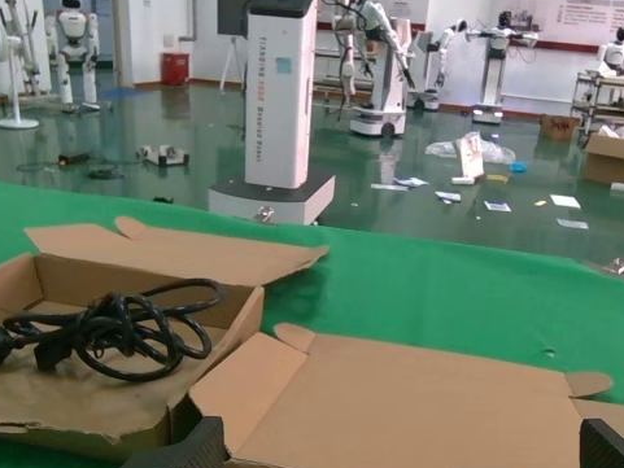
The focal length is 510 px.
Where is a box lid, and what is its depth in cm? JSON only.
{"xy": [171, 252], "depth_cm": 63.2}
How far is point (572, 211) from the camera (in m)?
3.625
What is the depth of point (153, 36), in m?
6.417
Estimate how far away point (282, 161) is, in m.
2.611
